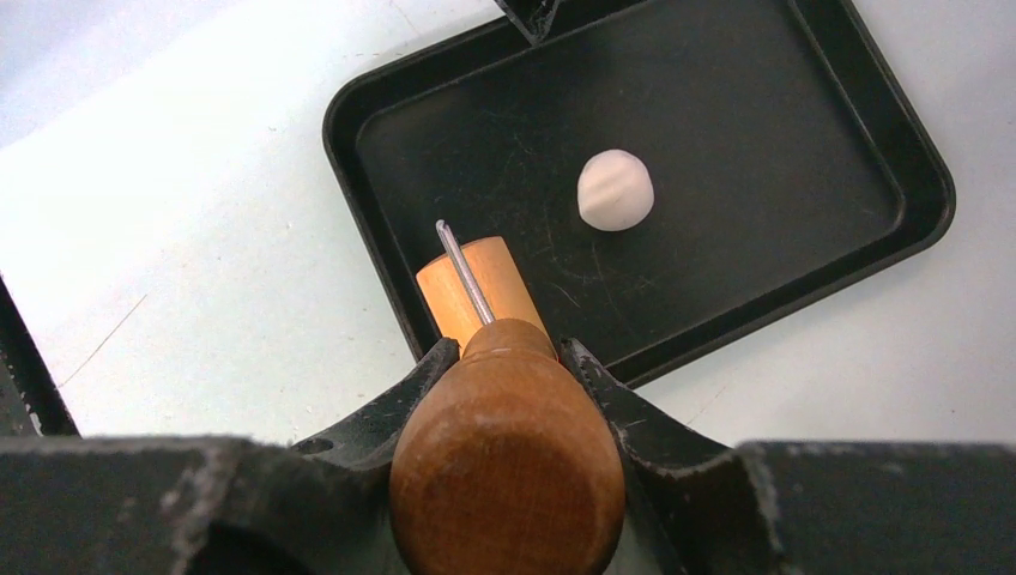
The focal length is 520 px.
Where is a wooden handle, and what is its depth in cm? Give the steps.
Pixel: (506, 485)
Edge pixels: (397, 446), (615, 446)
Size in the image = 615 − 397 = 218 px
Actual size ≈ 2.9 cm
Depth = focal length × actual size / size in the image = 520 × 2.9 / 218 = 6.9 cm
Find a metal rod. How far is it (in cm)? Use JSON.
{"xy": [453, 250], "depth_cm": 19.1}
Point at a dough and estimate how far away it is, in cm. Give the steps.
Pixel: (615, 185)
Edge pixels: (615, 150), (615, 230)
Size in the image = 230 − 150 = 80 px
Actual size ≈ 4.7 cm
Depth = focal length × actual size / size in the image = 520 × 4.7 / 80 = 30.6 cm
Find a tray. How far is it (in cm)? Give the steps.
Pixel: (742, 90)
Edge pixels: (381, 281), (886, 66)
Size in the image = √((886 − 381)² + (281 − 66)²) = 549 px
Actual size ≈ 34.5 cm
Depth = focal length × actual size / size in the image = 520 × 34.5 / 549 = 32.7 cm
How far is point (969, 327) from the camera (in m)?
0.326
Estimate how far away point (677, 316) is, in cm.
32.4
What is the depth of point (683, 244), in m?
0.330
